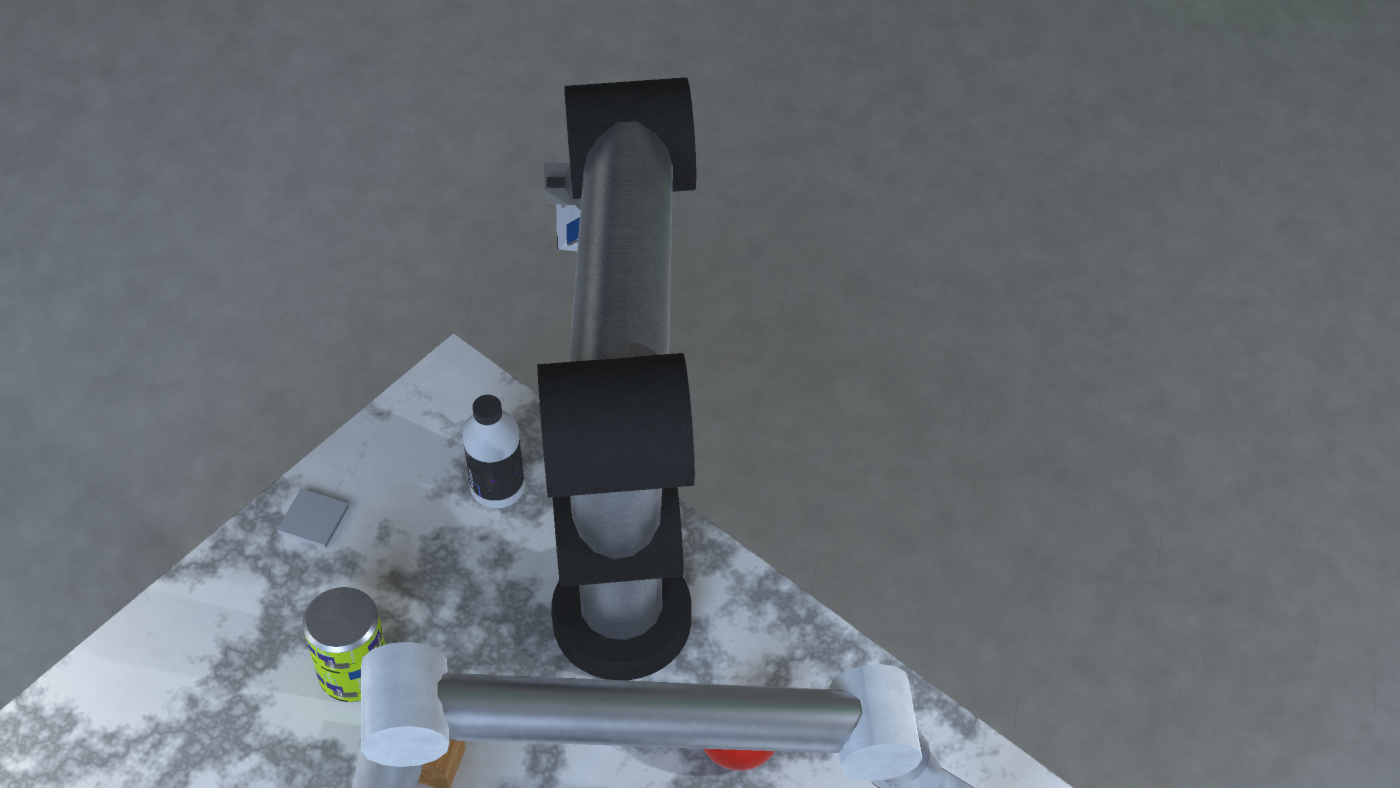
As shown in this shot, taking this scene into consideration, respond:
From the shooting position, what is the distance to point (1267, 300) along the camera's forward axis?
3314 mm

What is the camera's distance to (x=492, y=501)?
7.299 feet

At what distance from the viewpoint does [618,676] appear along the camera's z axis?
6.890 feet

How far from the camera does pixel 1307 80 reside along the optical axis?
3606mm

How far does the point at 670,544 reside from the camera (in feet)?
6.422

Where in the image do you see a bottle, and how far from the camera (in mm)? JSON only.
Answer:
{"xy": [493, 454], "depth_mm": 2154}

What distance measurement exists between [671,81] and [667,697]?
0.643 metres

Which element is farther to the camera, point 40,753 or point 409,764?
point 40,753

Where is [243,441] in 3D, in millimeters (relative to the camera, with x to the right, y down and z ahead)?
(-693, 72, 3145)

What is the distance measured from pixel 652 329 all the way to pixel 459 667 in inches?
21.66

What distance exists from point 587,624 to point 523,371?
45.61 inches

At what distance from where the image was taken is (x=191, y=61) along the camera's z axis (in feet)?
11.898

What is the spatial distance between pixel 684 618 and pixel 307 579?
0.405 metres

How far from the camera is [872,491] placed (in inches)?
121.81

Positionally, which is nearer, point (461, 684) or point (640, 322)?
point (461, 684)

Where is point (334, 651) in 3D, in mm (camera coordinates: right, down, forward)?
(-355, 250, 2009)

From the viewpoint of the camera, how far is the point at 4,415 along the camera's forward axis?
10.409 ft

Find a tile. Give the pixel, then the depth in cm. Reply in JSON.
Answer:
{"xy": [313, 518], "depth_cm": 221.9}

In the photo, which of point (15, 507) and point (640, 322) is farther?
point (15, 507)
